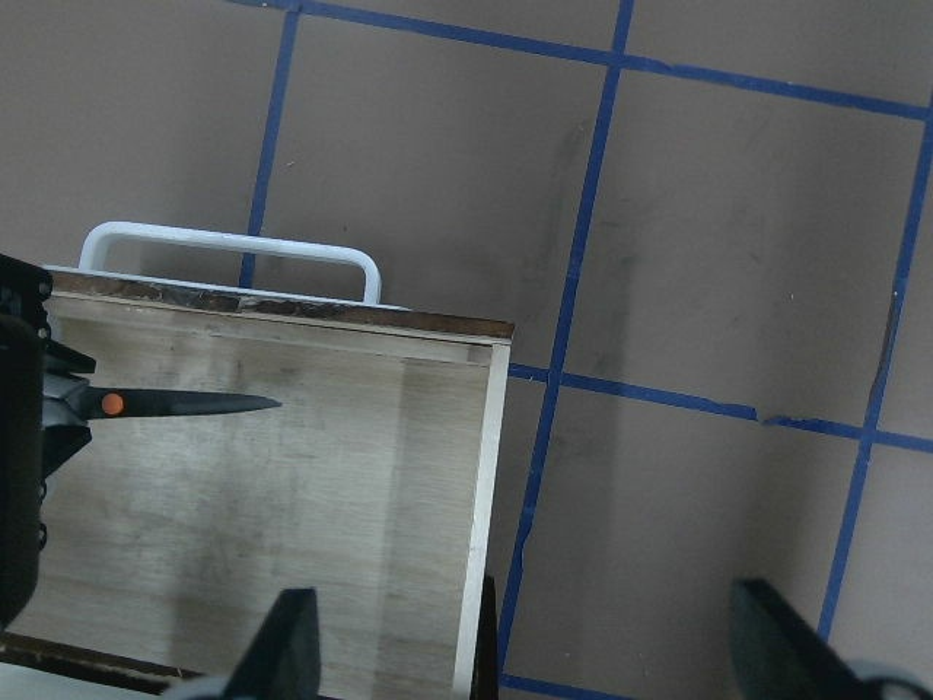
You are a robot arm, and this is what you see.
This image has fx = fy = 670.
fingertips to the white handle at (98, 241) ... 334 millimeters
